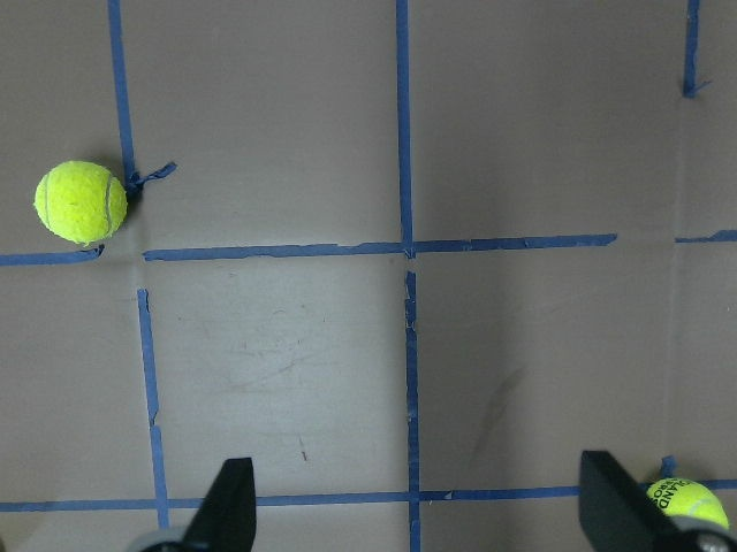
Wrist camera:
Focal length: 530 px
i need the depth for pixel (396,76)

45.0 centimeters

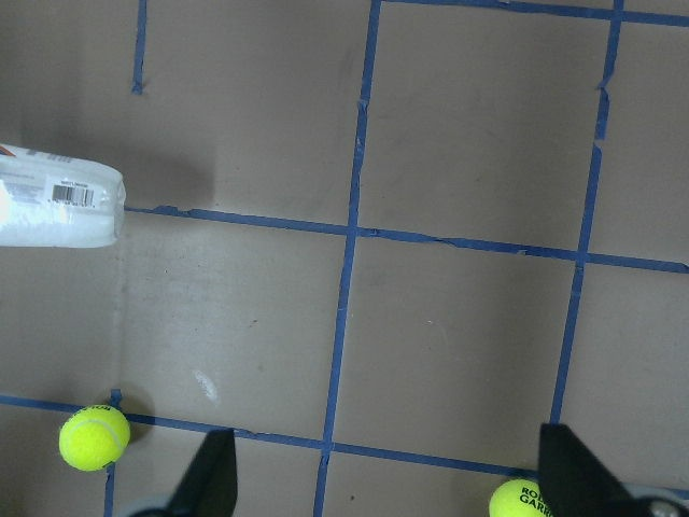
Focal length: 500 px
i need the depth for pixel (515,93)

49.9 centimeters

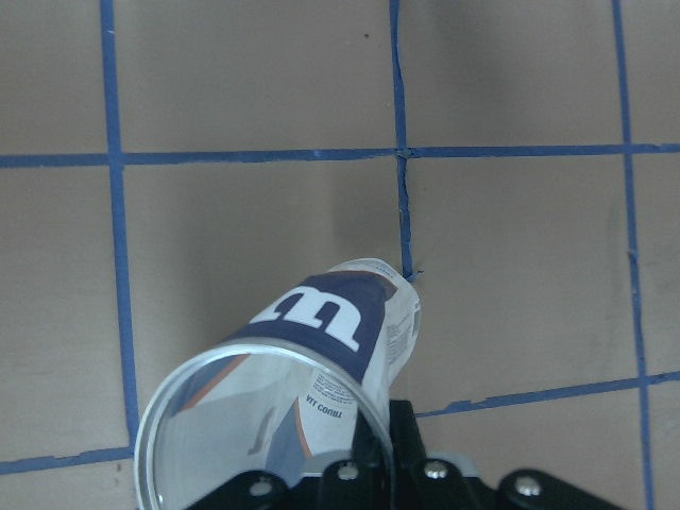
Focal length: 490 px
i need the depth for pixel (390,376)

24.8 centimeters

